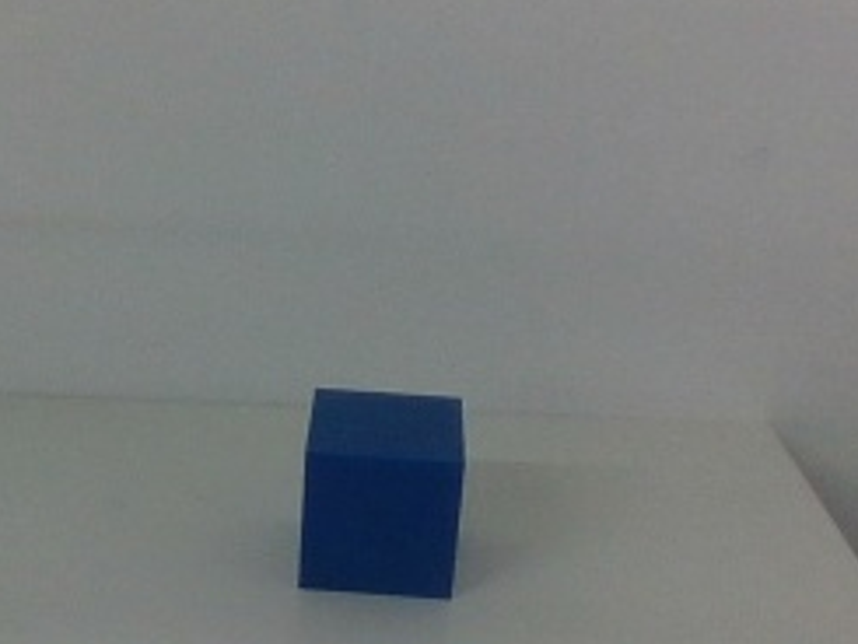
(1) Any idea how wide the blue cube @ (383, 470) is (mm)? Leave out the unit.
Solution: 48
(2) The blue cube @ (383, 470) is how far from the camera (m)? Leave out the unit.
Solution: 0.493
